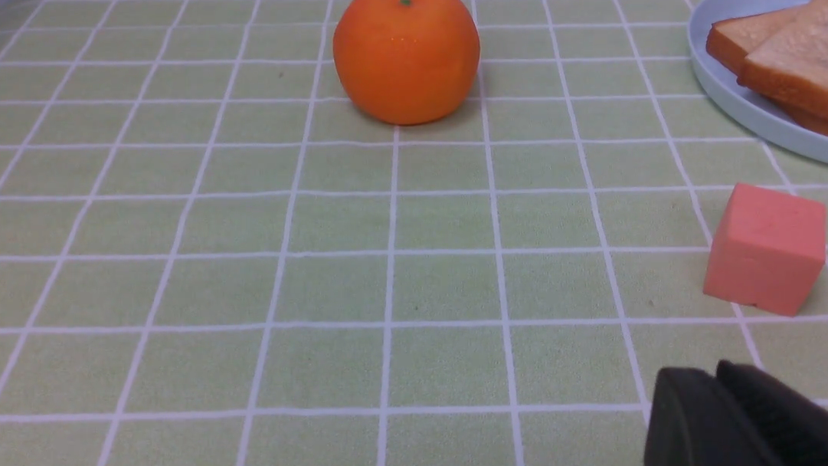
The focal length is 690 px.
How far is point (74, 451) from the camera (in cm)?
23.6
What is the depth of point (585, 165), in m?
0.344
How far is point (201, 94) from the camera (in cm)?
38.3
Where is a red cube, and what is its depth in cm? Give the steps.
Pixel: (765, 247)
Endpoints: (754, 306), (784, 192)
Span in the image = √((784 - 754)² + (306 - 192)²) = 118 px
Physical span ≈ 4.7 cm
Distance = focal length · physical span / span in the image = 690 · 4.7 / 118 = 27.5 cm
